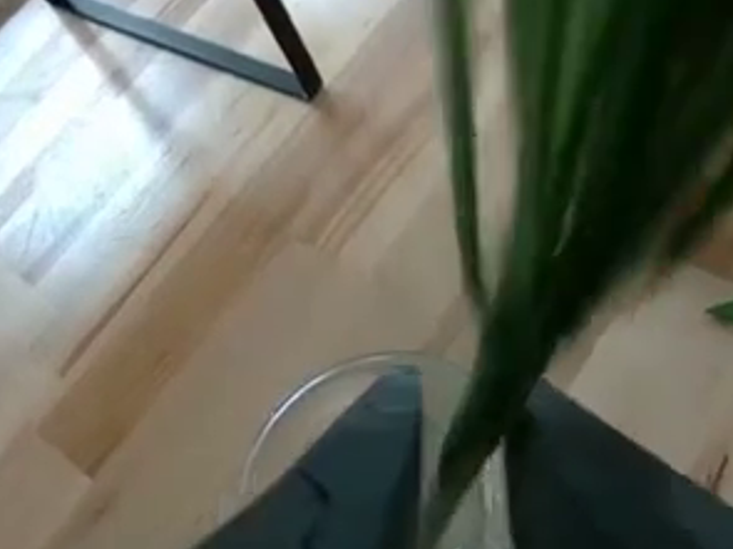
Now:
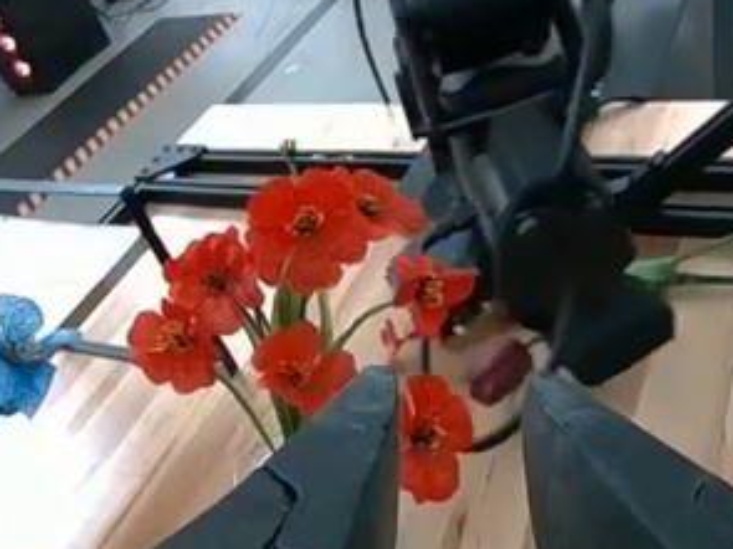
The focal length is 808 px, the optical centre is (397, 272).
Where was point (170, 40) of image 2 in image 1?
out of view
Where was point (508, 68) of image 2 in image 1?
out of view
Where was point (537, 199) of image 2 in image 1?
out of view
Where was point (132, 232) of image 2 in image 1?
out of view
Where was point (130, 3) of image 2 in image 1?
out of view
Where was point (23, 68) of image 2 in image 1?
out of view
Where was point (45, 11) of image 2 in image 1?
out of view
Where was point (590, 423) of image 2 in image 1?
on the gripper
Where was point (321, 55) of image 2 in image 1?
out of view
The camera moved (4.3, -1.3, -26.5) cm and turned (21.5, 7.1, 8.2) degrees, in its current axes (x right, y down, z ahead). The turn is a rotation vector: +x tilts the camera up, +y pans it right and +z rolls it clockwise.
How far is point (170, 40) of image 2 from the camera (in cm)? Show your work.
In image 1: out of view, so can't triangulate
Depth ≈ 348.8 cm
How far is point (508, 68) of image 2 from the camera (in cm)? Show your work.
In image 1: out of view, so can't triangulate
Depth ≈ 35.9 cm
